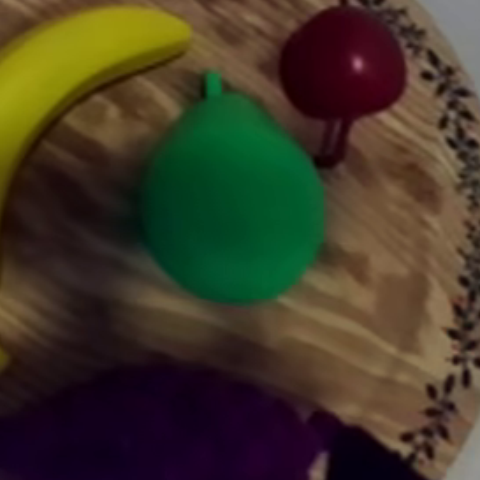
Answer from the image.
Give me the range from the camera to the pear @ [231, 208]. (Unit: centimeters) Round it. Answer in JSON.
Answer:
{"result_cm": 21}
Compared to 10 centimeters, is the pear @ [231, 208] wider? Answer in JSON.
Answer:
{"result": false}
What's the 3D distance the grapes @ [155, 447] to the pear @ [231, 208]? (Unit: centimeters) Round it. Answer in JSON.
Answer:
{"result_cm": 8}
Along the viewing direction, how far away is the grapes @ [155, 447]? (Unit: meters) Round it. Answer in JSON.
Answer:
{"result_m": 0.21}
